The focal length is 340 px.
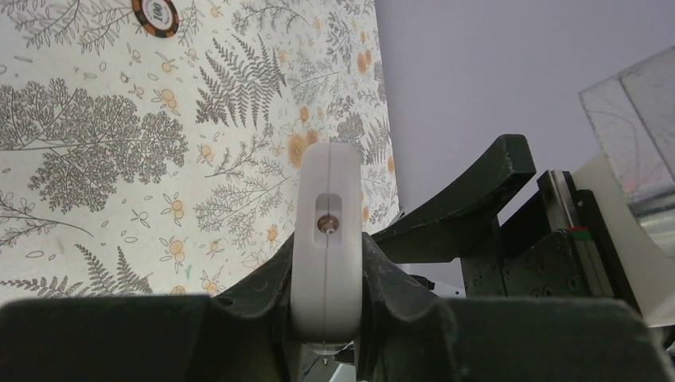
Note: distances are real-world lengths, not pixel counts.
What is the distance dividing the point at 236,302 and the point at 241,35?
14.33 inches

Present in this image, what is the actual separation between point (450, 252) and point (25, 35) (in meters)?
0.290

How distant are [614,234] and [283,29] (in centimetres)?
42.5

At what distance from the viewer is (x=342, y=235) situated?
0.267 ft

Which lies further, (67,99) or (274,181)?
(274,181)

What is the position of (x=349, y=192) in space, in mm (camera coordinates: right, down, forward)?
(2, 0, 87)

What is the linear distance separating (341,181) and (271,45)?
38.1cm

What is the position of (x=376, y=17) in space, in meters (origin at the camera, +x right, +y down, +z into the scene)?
(0.079, -0.382, 0.731)

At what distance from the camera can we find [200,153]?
32.3cm

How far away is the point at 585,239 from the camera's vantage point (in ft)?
0.390

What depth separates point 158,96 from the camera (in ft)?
0.937

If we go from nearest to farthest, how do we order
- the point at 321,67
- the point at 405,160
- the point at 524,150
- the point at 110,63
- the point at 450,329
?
the point at 450,329 → the point at 524,150 → the point at 110,63 → the point at 321,67 → the point at 405,160

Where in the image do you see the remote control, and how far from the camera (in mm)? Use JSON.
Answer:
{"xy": [326, 231], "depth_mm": 82}

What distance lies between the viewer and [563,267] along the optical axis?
4.76 inches

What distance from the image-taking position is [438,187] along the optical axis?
803 millimetres

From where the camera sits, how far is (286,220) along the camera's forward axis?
44.0 centimetres

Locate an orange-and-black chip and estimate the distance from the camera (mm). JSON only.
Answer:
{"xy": [155, 14], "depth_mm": 283}

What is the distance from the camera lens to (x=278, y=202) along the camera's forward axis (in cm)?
42.6

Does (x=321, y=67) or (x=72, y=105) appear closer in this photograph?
(x=72, y=105)
